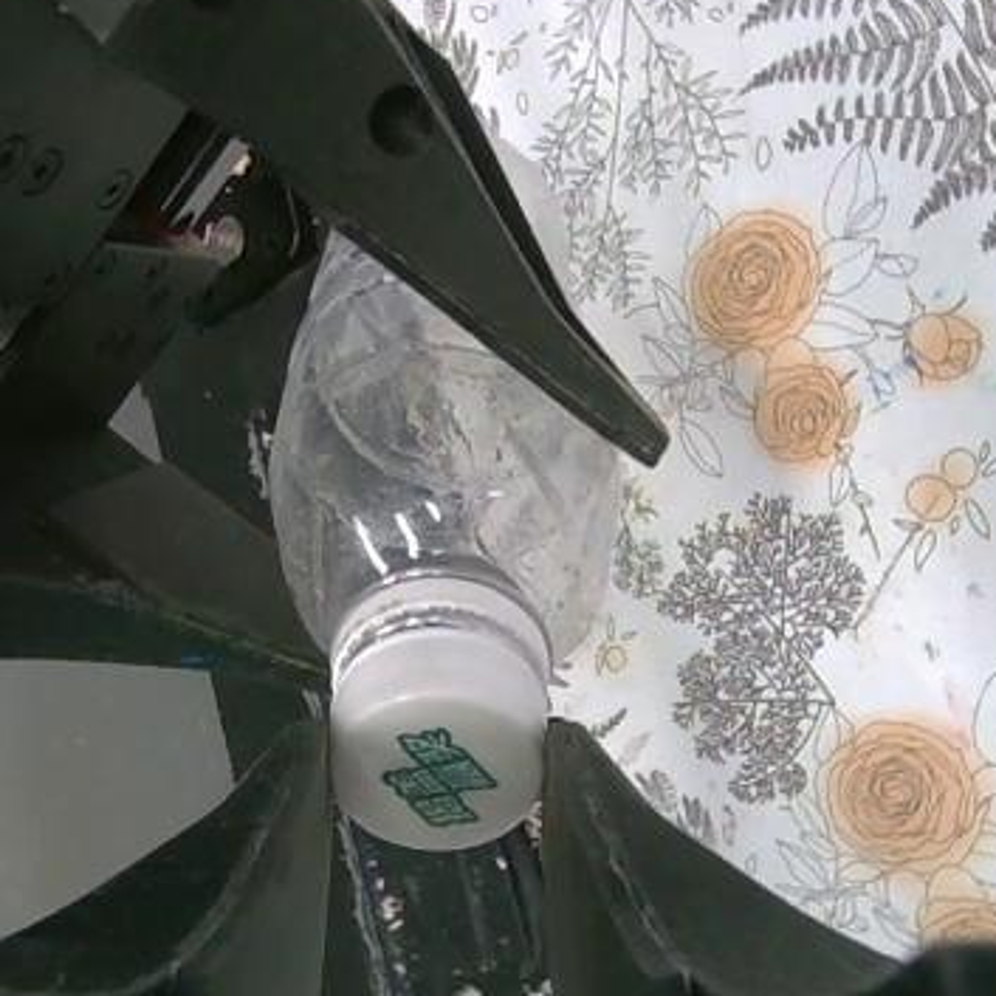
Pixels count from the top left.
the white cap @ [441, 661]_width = 0.03 m
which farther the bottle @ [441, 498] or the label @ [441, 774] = the bottle
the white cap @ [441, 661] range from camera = 0.14 m
